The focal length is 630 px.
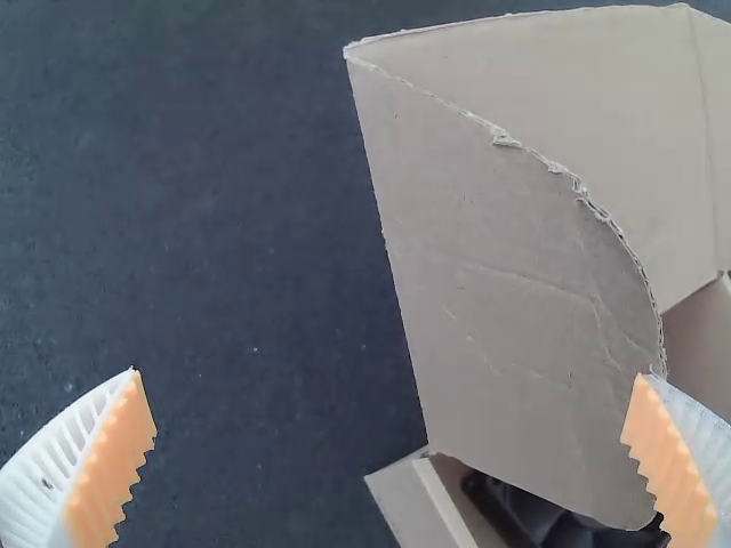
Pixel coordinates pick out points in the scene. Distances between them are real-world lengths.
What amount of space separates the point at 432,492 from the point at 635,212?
0.397 ft

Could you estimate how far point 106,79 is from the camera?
317 mm

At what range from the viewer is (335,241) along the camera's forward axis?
31.5 centimetres

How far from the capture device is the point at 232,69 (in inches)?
13.37

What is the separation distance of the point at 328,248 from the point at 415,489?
0.144m

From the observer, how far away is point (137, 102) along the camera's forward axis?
12.44 inches

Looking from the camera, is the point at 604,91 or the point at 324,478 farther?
the point at 324,478

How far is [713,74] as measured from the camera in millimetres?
227

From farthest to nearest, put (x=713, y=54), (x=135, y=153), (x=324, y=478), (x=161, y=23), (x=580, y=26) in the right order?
1. (x=161, y=23)
2. (x=135, y=153)
3. (x=324, y=478)
4. (x=713, y=54)
5. (x=580, y=26)

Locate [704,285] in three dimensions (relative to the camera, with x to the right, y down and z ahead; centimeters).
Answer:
(15.0, 0.0, 27.2)

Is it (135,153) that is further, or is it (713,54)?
(135,153)

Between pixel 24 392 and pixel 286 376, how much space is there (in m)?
0.132

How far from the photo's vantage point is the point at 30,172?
28.4cm

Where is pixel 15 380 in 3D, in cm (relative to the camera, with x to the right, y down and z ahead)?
(-18.1, 4.6, 24.6)

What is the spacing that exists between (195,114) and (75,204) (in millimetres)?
85

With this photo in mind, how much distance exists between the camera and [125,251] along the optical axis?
0.284 m

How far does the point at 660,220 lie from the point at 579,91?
0.223ft

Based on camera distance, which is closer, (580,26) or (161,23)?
(580,26)

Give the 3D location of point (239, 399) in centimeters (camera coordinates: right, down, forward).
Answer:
(-7.0, 5.1, 27.4)

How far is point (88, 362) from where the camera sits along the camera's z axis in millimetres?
260

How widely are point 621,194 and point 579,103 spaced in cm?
3.9

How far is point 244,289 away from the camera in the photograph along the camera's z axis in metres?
0.293

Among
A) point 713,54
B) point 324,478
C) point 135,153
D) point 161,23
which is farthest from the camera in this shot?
point 161,23
